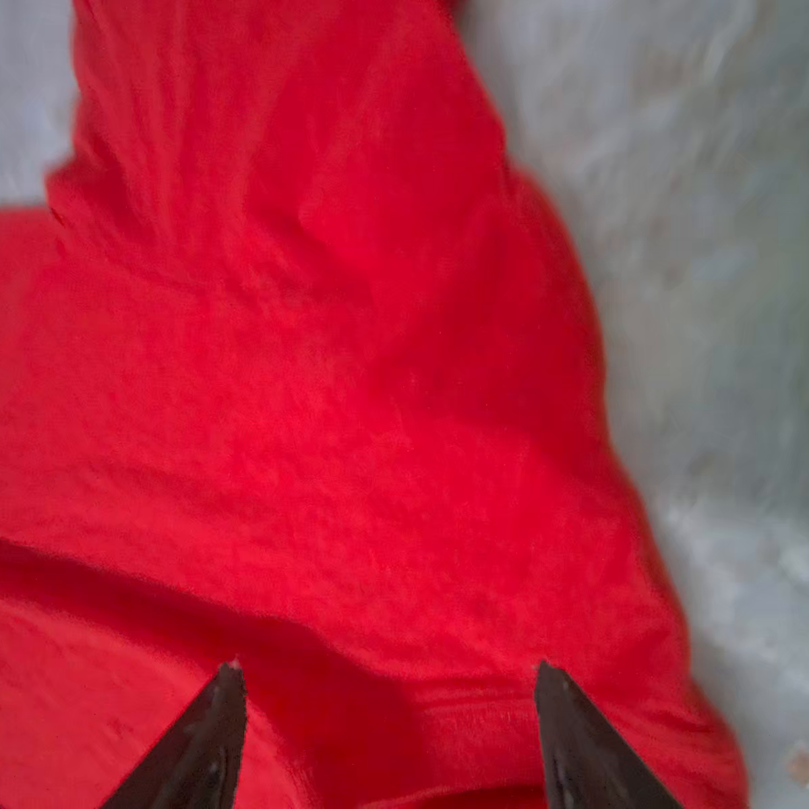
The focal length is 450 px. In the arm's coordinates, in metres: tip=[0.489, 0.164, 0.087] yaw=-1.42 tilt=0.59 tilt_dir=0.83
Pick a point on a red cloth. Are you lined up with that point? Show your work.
Red cloth: pixel (202, 416)
Going straight down, the gripper lands at: (460, 580)
Error right in the picture ≈ -0.111 m
Error up in the picture ≈ 0.052 m
Picture right, in the arm's axes = (cos(yaw), sin(yaw)) = (cos(-1.42), sin(-1.42)) = (0.150, -0.989)
Picture up, in the arm's axes = (-sin(yaw), cos(yaw)) = (0.989, 0.150)
Move = error right × picture right + error up × picture up = -0.111 × (0.150, -0.989) + 0.052 × (0.989, 0.150) = (0.035, 0.118) m
Goal = tip + move = (0.489, 0.164) + (0.035, 0.118) = (0.524, 0.282) m
Distance to move = √(0.035² + 0.118²) = 0.123 m
Lined up (within 0.02 m)? 0.123 ≥ 0.02, so no
